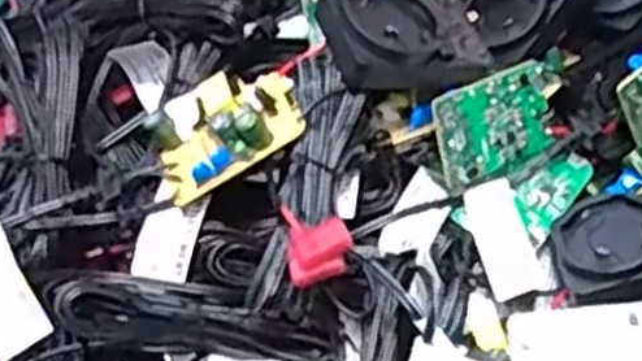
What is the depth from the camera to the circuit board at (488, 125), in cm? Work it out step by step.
Opposite edges: (434, 129), (561, 82)
True size across the line of sight ≈ 5.0 cm
Size in the image = sqrt((561 - 434)^2 + (129 - 82)^2) = 135 px
Focal length ≈ 1020 px
Distance from the camera = focal length * true size / size in the image = 1020 * 5.0 / 135 = 37.8 cm
